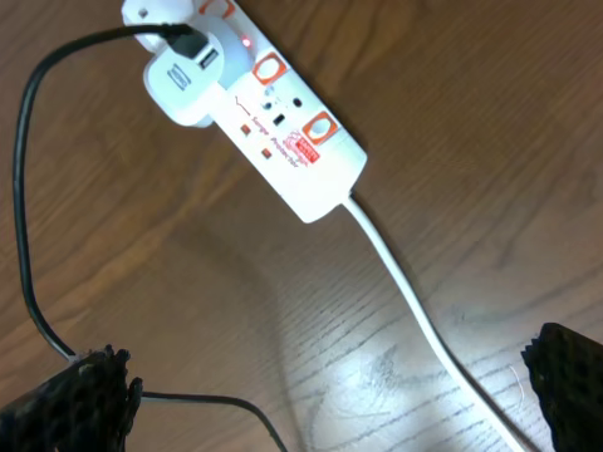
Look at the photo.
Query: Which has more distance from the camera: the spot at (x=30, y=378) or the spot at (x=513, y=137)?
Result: Of the spot at (x=513, y=137) and the spot at (x=30, y=378), the one with the larger depth is the spot at (x=30, y=378).
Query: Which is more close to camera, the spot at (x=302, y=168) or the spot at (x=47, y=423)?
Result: Between the spot at (x=302, y=168) and the spot at (x=47, y=423), the one closer to the camera is the spot at (x=47, y=423).
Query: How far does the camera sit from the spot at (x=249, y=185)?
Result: The camera sees the spot at (x=249, y=185) at a depth of 322 millimetres.
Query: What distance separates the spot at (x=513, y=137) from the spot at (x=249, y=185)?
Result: The spot at (x=249, y=185) lies at a distance from the spot at (x=513, y=137) of about 199 millimetres.
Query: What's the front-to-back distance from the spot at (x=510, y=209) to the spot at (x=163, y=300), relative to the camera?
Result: Subtracting the depth of the spot at (x=510, y=209) from that of the spot at (x=163, y=300) gives 52 millimetres.
